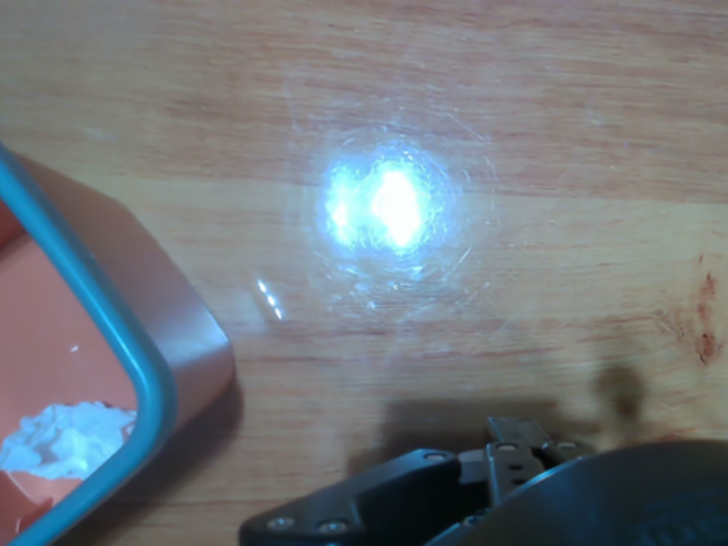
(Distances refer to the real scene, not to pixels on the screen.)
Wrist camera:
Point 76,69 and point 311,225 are 16 centimetres apart.
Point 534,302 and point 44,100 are 31 centimetres apart.
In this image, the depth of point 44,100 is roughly 41 centimetres.
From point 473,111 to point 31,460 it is 30 centimetres.
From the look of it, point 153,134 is 40 centimetres from the camera.
